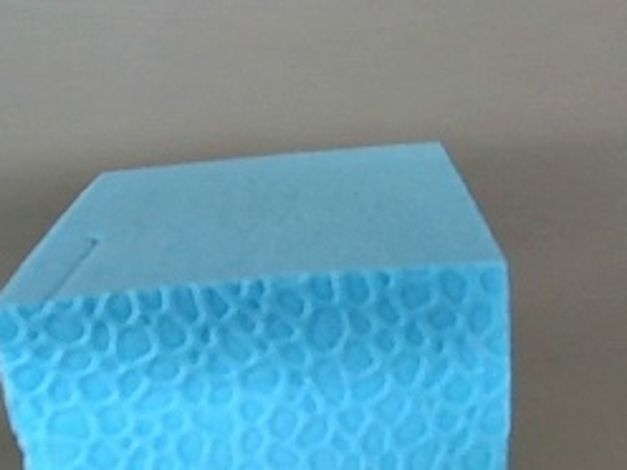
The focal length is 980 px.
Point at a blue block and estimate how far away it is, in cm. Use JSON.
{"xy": [251, 352], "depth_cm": 11.5}
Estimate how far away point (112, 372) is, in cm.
11.4
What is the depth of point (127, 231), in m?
0.139
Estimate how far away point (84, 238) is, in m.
0.138
